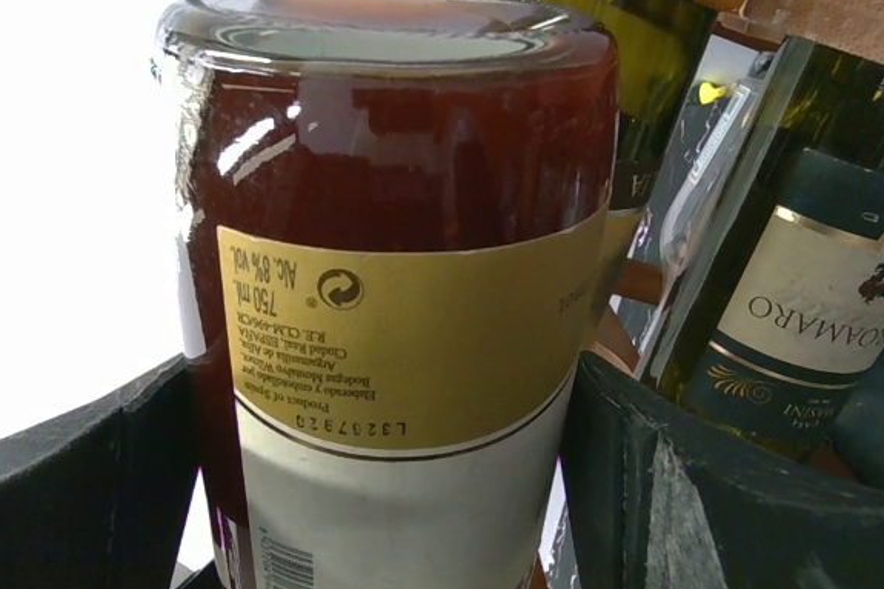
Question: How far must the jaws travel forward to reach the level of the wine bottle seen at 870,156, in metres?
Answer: 0.076 metres

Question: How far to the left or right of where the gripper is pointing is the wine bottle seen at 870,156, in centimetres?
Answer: 14.6 centimetres to the right

